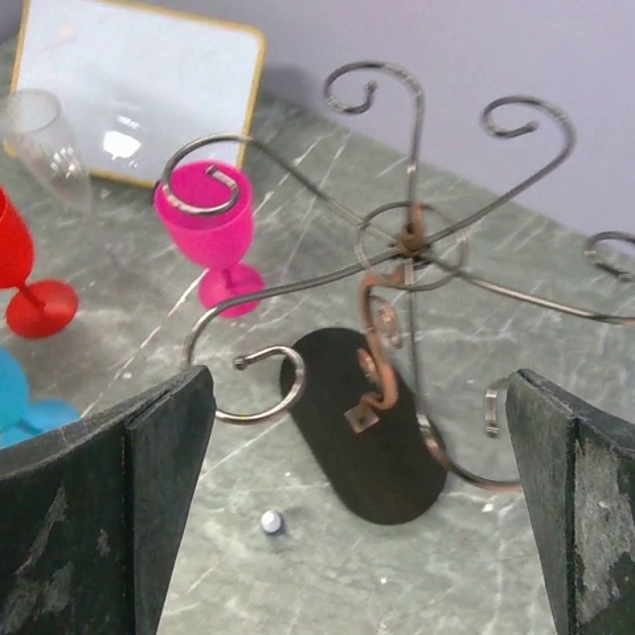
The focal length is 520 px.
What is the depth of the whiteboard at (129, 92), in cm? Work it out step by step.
Real size ≈ 29.9 cm
Opposite edges: (14, 69), (250, 116)
Size in the image = √((250 - 14)² + (116 - 69)²) = 241 px
Depth = focal length × real size / size in the image = 520 × 29.9 / 241 = 64.5 cm
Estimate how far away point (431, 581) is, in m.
0.479
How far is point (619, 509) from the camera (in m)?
0.083
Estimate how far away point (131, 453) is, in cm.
9.6
